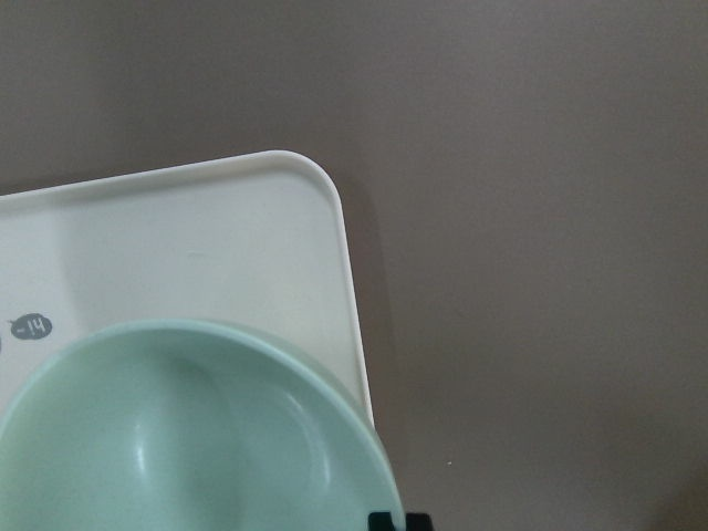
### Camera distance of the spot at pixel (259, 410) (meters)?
0.216

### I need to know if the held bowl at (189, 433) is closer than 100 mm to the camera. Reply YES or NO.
NO.

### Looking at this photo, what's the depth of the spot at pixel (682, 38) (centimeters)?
25.2

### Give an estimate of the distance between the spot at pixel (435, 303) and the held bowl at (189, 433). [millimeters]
142

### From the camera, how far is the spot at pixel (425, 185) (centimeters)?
27.6

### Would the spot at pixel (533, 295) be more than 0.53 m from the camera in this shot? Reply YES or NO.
NO.

